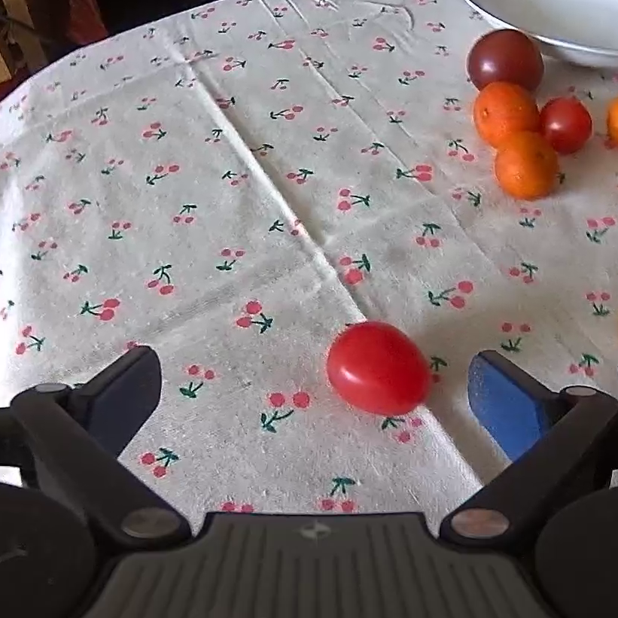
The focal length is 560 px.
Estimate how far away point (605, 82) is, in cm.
30.4
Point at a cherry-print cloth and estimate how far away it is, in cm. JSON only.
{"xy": [224, 184], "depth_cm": 27.8}
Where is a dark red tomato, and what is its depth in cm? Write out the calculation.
Position in the image: (375, 367)
Edge pixels: (340, 333), (414, 407)
Size in the image = √((414 - 340)² + (407 - 333)²) = 105 px
Actual size ≈ 3.4 cm
Depth = focal length × actual size / size in the image = 560 × 3.4 / 105 = 18.1 cm
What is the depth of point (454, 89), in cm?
31.7
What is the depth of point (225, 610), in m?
0.043
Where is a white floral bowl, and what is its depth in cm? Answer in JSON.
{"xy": [592, 4], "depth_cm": 35.9}
